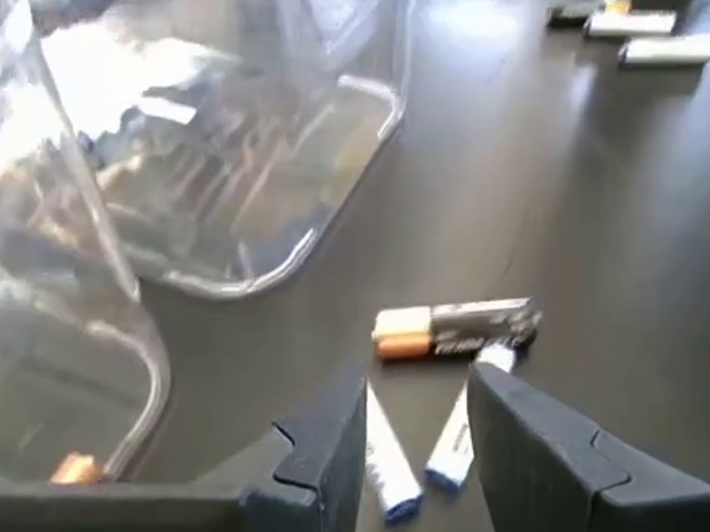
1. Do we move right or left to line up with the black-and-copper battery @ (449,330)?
right
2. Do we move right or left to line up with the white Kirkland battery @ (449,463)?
right
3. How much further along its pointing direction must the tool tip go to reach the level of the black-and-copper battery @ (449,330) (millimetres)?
~53 millimetres
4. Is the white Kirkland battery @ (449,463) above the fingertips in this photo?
no
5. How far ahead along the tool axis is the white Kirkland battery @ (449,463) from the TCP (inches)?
~0.7 inches
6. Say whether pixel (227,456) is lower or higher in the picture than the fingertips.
lower
